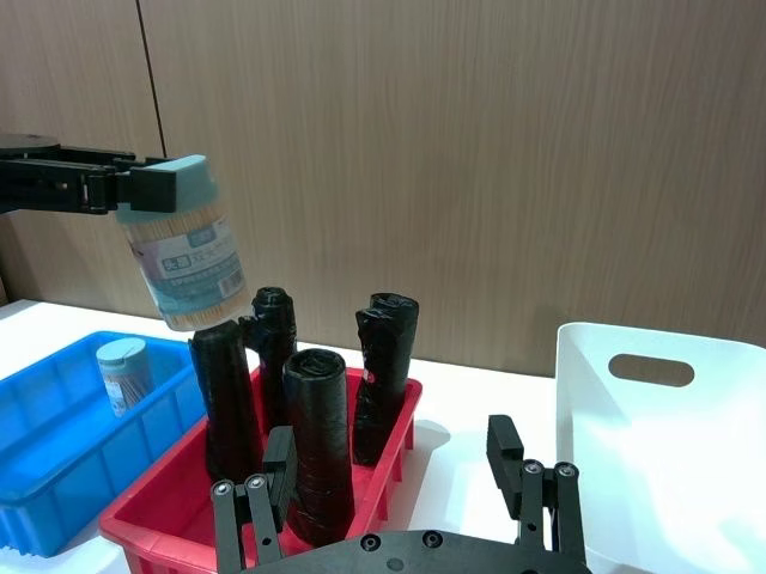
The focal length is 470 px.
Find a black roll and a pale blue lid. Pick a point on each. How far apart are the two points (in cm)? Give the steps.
Black roll: at (232, 439), depth ≈ 39.3 cm
Pale blue lid: at (195, 185), depth ≈ 22.0 cm
Offset in the image plane ≈ 17.9 cm
Depth offset = 39.3 - 22.0 = 17.3 cm
Total distance = √(offset in the image plane² + depth offset²) = √(17.9² + 17.3²) = 24.9 cm
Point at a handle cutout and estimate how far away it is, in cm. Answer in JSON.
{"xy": [631, 367], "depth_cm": 57.2}
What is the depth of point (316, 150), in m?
0.602
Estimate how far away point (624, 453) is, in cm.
47.4
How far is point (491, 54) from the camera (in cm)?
50.2
